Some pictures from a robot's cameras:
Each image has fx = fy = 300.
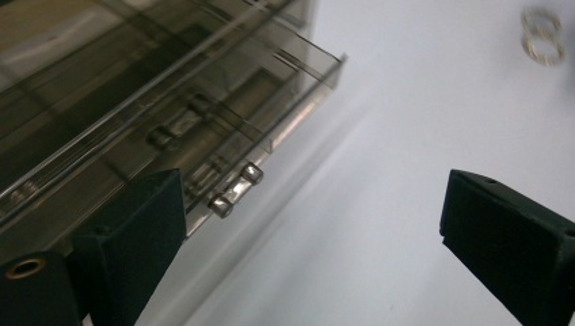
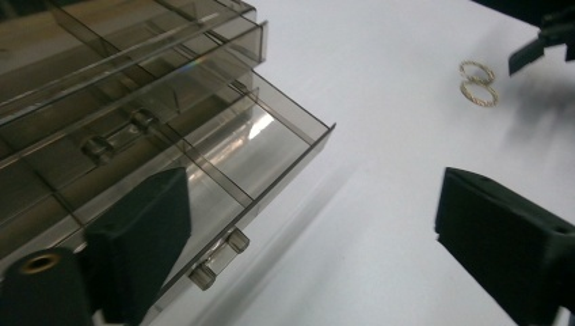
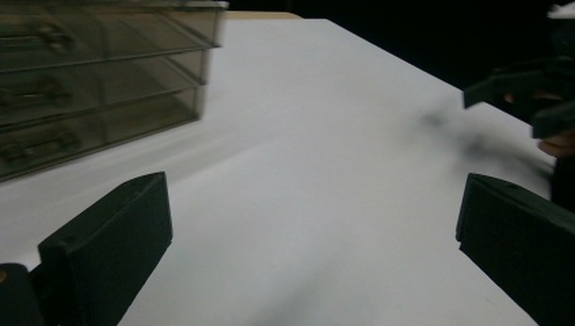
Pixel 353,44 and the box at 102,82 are 49.4 centimeters apart.
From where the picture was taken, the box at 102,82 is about 17.5 centimeters away.
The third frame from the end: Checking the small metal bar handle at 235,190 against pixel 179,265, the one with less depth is the small metal bar handle at 235,190.
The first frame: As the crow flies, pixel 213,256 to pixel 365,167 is 13.4 centimeters.
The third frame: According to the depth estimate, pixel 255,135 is 27.0 centimeters from the camera.
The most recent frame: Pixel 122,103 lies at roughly 19.4 centimeters from the camera.
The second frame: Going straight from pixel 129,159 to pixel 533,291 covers 18.5 centimeters.
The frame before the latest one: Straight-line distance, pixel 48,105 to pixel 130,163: 5.7 centimeters.
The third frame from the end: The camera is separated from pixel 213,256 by 20.3 centimeters.
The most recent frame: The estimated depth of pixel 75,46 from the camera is 14.7 centimeters.
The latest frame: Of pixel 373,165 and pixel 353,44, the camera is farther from pixel 353,44.
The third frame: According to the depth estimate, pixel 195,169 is 21.8 centimeters from the camera.
